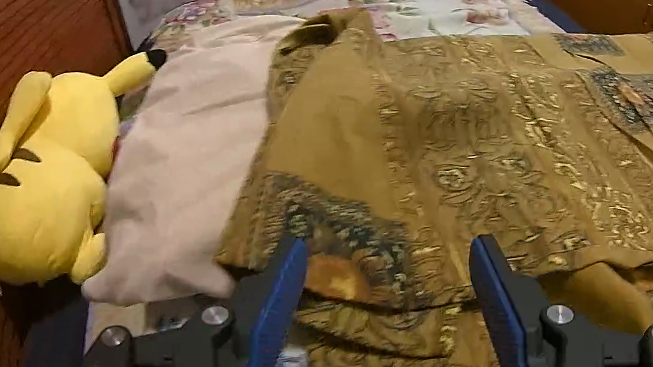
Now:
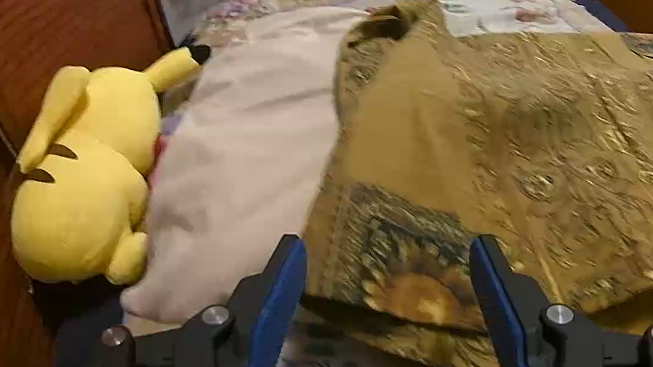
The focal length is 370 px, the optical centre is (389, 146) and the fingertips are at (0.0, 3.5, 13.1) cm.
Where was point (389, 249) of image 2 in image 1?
[305, 231]
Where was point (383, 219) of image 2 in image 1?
[300, 205]
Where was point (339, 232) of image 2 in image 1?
[261, 216]
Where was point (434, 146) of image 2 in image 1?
[350, 143]
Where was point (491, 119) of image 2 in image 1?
[405, 117]
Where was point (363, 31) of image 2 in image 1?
[296, 38]
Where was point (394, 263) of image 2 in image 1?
[309, 244]
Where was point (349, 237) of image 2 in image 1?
[270, 221]
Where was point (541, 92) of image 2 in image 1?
[457, 92]
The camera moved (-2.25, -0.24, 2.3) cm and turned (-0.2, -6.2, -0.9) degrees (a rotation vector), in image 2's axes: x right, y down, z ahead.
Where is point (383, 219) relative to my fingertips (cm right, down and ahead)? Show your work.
Match in image 1: (300, 205)
Lens distortion: too large to triangulate
Depth by eye ~ 14.9 cm
Right of the camera = (x - centre x) * depth / focal length = (383 - 389) * 14.9 / 370 = -0.2 cm
Down from the camera = (y - centre y) * depth / focal length = (219 - 146) * 14.9 / 370 = 2.9 cm
From the fingertips = (right, down, depth) - fingertips = (-0.2, 2.9, 14.9) - (0.0, 3.5, 13.1) = (-0.2, -0.6, 1.8) cm
Is that point where the fingertips would close? no
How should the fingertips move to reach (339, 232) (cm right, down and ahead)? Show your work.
Match in image 1: (261, 216)
Lens distortion: too large to triangulate
Depth by eye ~ 14.4 cm
Right of the camera ~ -2.0 cm
Down from the camera ~ 3.5 cm
From the fingertips = (right, down, depth) - fingertips = (-2.0, 3.5, 14.4) - (0.0, 3.5, 13.1) = (-2.0, 0.0, 1.3) cm
Is that point where the fingertips would close? maybe
